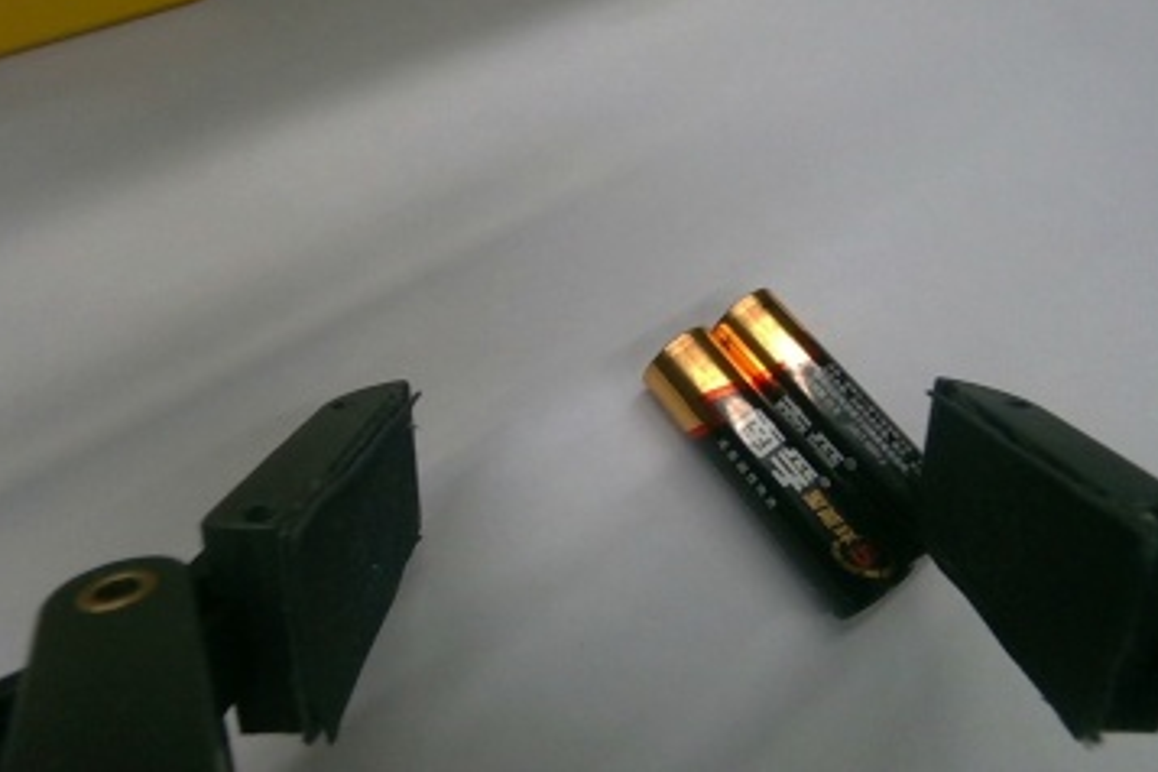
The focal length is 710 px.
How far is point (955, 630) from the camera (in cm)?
11.0
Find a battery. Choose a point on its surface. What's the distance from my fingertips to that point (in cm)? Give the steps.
Where the fingertips would meet: pixel (657, 429), depth ≈ 11.4 cm
Battery: pixel (705, 390), depth ≈ 11.5 cm
Forward = object depth − fingertip depth = 11.5 − 11.4 = 0.1 cm
Right of the fingertips ≈ 0.8 cm
Down from the fingertips ≈ -0.6 cm
Total distance = √(forward² + right² + down²) = √(0.1² + 0.8² + (-0.6)²) = 1.0 cm
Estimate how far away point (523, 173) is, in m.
0.146
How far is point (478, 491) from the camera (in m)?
0.114
